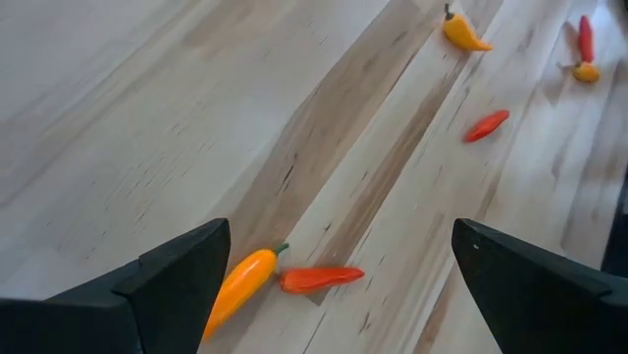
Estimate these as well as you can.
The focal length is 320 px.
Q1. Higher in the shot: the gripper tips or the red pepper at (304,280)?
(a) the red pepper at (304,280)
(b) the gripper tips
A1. (b) the gripper tips

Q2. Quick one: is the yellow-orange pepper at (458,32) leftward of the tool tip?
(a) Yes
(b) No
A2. (b) No

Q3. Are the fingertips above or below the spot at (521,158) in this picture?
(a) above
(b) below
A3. (b) below

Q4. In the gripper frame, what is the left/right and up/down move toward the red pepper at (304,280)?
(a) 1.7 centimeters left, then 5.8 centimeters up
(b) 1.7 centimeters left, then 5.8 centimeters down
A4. (b) 1.7 centimeters left, then 5.8 centimeters down

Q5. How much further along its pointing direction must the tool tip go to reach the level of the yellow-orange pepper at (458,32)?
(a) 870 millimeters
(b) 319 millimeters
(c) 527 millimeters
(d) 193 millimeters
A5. (d) 193 millimeters

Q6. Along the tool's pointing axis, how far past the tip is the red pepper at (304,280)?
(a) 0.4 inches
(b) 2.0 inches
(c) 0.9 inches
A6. (b) 2.0 inches

